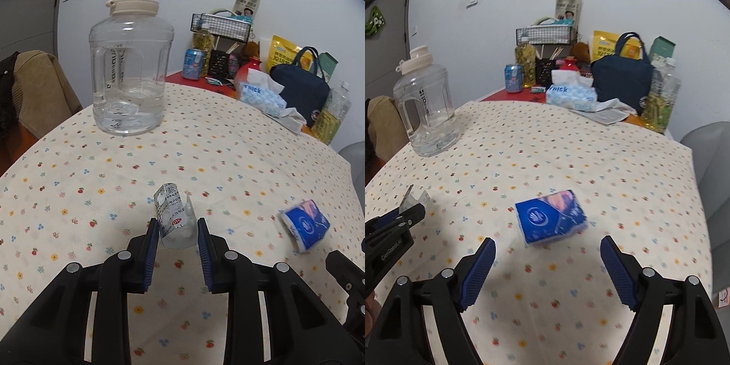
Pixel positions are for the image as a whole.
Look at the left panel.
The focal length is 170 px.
I'd like the distance from the camera to the flowered tablecloth at <120, 168>.
(A) 133 mm
(B) 200 mm
Answer: (B)
So how far away from us is the crumpled silver blister pack at <170, 216> in this picture?
(A) 228 mm
(B) 471 mm
(C) 110 mm
Answer: (C)
Estimate the true distance between the soft tissue box at <260, 98> and the packet at <305, 224>.
(A) 777 mm
(B) 363 mm
Answer: (B)
So how far is the dark blue bag at <303, 84> from pixel <151, 53>?
(A) 853 mm
(B) 1409 mm
(C) 516 mm
Answer: (C)
Give me the depth of the dark blue bag at <303, 84>.
(A) 395 mm
(B) 553 mm
Answer: (A)
Give the 3D distance separating the can at <193, 63> and the crumpled silver blister pack at <170, 216>.
(A) 275 mm
(B) 1116 mm
(C) 553 mm
Answer: (C)
